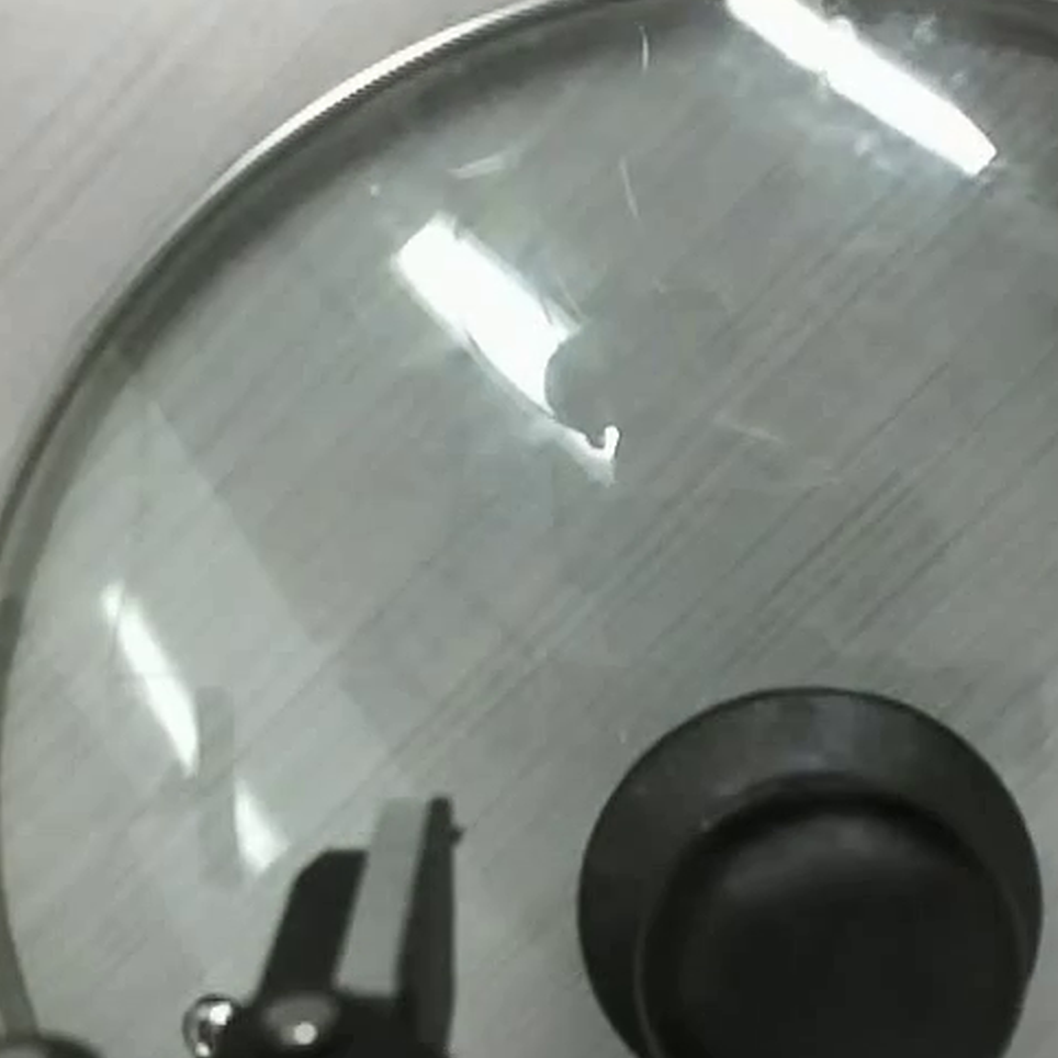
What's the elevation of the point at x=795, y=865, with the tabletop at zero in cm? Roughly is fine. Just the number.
6
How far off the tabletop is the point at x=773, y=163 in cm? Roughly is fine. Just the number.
0
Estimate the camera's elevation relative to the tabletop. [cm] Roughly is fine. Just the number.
24
